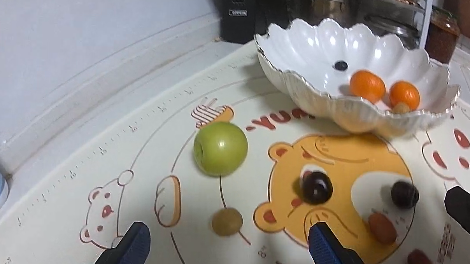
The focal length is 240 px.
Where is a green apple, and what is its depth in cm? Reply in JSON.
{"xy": [220, 145], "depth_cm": 19.6}
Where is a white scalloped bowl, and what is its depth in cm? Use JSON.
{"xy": [297, 57], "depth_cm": 34.0}
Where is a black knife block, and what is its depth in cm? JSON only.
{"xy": [248, 13], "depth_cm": 40.9}
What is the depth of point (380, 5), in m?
0.51
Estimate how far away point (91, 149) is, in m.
0.28
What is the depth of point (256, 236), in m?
0.18
